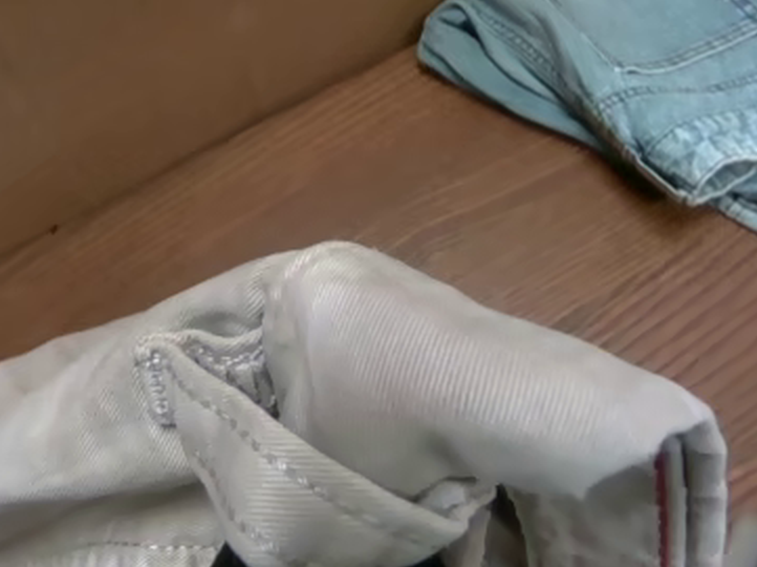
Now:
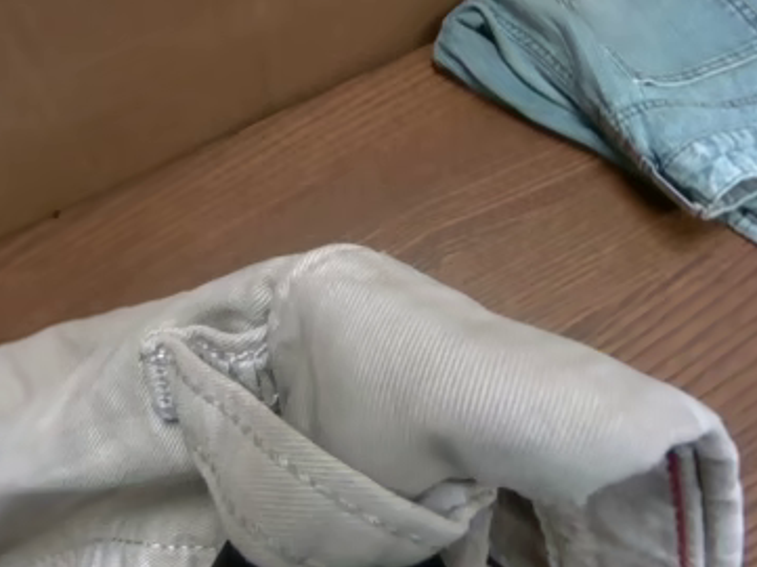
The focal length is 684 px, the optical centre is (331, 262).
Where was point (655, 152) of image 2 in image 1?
[637, 140]
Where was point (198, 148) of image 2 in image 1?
[189, 158]
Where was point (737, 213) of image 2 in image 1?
[727, 198]
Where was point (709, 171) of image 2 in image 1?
[692, 156]
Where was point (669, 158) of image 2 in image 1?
[652, 145]
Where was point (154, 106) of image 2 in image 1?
[140, 119]
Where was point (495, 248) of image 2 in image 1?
[483, 244]
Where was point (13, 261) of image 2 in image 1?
[14, 276]
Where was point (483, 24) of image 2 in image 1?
[465, 21]
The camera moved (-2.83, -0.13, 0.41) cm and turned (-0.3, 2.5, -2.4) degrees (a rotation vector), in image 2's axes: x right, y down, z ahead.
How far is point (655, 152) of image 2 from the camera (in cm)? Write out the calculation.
Same point in image 1: (637, 140)
Lens distortion: small
Corrected for the turn = (637, 140) rotated by (0.3, -2.5, 2.4) degrees = (607, 151)
Shift in x = 607 - 655 = -48 px
Pixels from centre = 607 - 331 = 276 px
Depth = (focal length · move right - pixels from centre · move ahead) / shift = (684 · (-2.83) - 276 · 0.41) / (-48) = (-1935.72 - 113.16) / (-48) = -2048.88 / (-48) = 42.7 cm
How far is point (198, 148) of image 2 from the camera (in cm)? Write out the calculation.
Same point in image 1: (189, 158)
Lens distortion: small
Corrected for the turn = (189, 158) rotated by (0.3, -2.5, 2.4) degrees = (162, 147)
Shift in x = 162 - 198 = -36 px
Pixels from centre = 162 - 331 = -169 px
Depth = (focal length · move right - pixels from centre · move ahead) / shift = (684 · (-2.83) - (-169) · 0.41) / (-36) = (-1935.72 - (-69.29)) / (-36) = -1866.43 / (-36) = 51.8 cm
